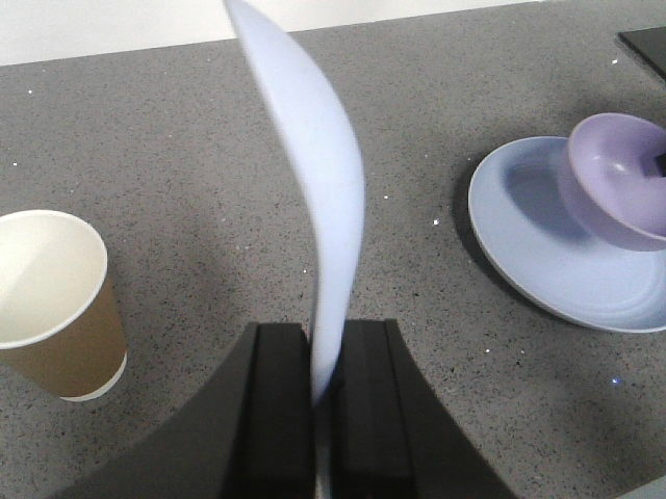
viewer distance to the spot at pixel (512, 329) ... 44 cm.
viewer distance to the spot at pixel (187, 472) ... 7 cm.
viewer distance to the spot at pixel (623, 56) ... 71 cm.
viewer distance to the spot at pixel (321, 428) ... 10 cm.
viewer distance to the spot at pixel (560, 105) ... 63 cm.
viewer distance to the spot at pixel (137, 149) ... 53 cm.
